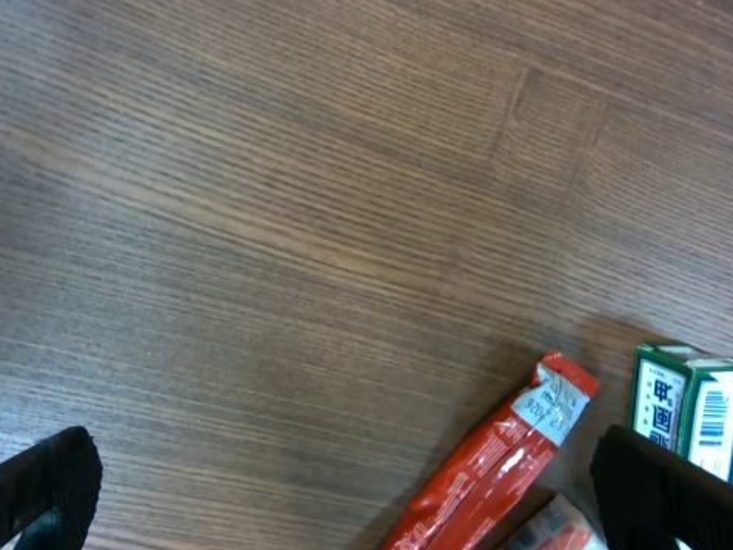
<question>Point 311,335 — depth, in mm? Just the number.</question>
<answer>191</answer>
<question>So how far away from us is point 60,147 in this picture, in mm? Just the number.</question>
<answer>166</answer>
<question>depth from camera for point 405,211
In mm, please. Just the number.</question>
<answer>192</answer>
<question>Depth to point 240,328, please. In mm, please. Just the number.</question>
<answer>186</answer>
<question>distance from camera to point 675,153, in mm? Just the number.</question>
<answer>210</answer>
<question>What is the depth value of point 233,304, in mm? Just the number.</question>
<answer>184</answer>
